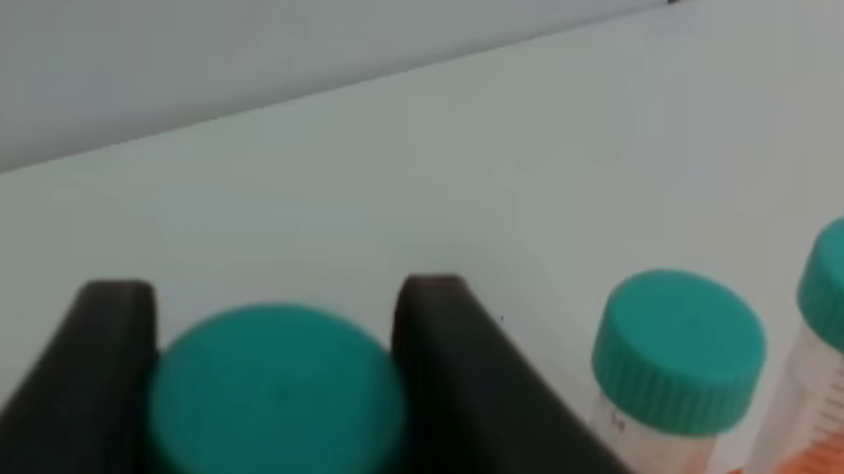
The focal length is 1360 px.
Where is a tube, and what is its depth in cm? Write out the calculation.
Location: (274, 454)
Endpoints: (150, 440), (405, 440)
Apparent size = 405 - 150 = 255 px
Real size: about 1.9 cm
Distance = focal length * real size / apparent size = 1360 * 1.9 / 255 = 10.1 cm
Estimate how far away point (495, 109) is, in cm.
41.8
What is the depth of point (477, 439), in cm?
8.8
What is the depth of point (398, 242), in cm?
36.6
